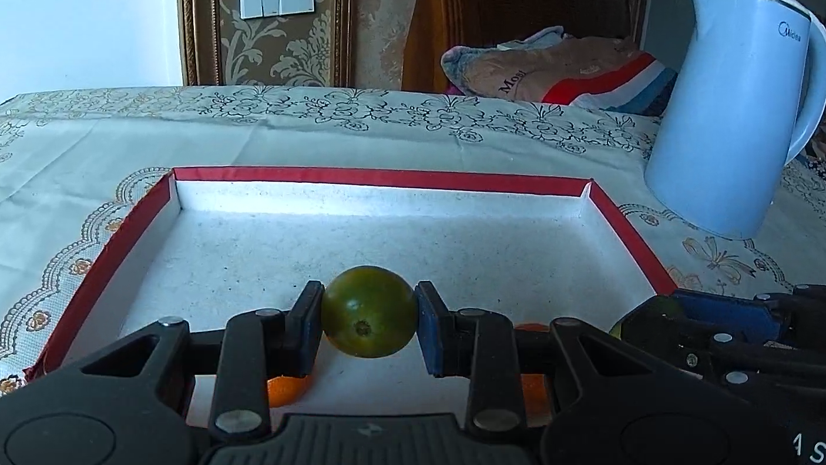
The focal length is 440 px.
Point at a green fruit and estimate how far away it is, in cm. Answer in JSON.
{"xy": [368, 305], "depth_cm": 13.1}
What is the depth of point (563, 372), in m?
0.077
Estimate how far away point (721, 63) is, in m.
0.283
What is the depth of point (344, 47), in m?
1.030
